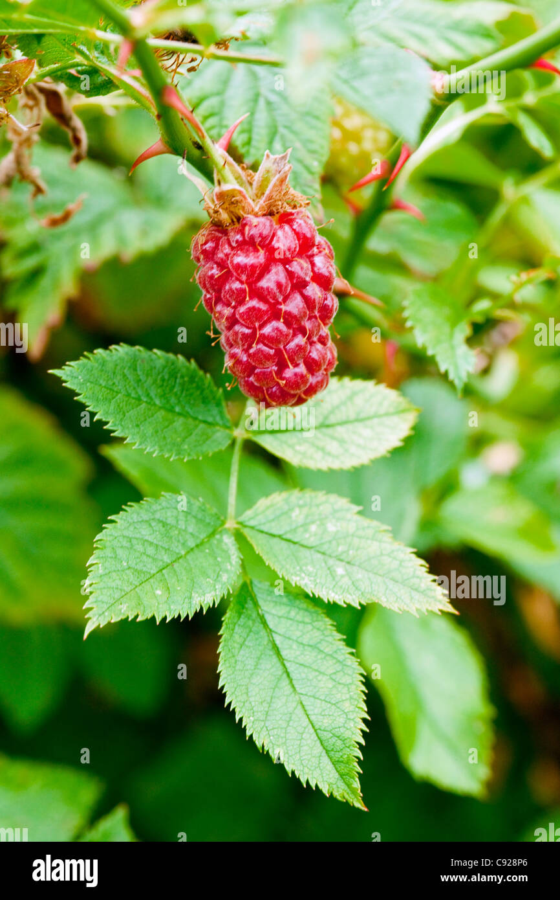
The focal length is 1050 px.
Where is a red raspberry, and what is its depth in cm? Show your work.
Position in the image: (271, 302)
Edges: (251, 216), (296, 405)
Span in pixels = √((296 − 251)² + (405 − 216)²) = 194 px
Physical span ≈ 2.9 cm
Depth = focal length × physical span / span in pixels = 1050 × 2.9 / 194 = 15.7 cm
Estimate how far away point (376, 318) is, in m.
0.21
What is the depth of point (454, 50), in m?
0.15
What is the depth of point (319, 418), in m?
0.19
